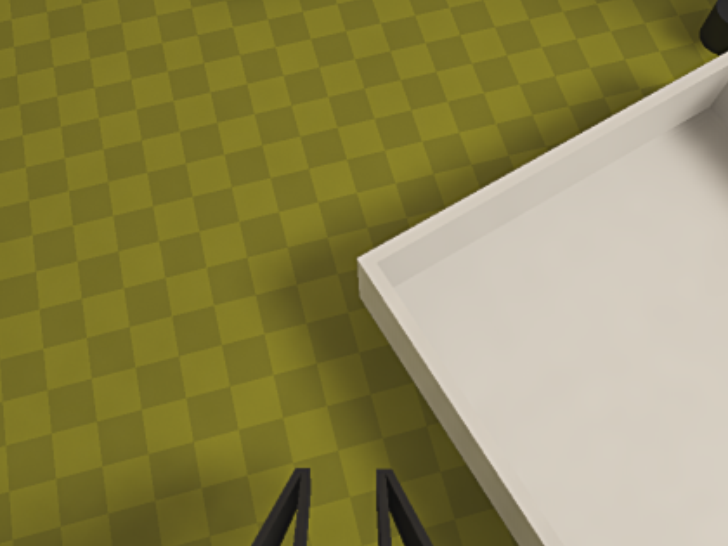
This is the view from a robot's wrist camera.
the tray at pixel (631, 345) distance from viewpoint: 21 cm
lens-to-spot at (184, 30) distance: 26 cm
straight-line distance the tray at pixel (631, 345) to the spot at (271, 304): 11 cm
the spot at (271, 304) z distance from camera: 22 cm
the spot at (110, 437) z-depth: 20 cm
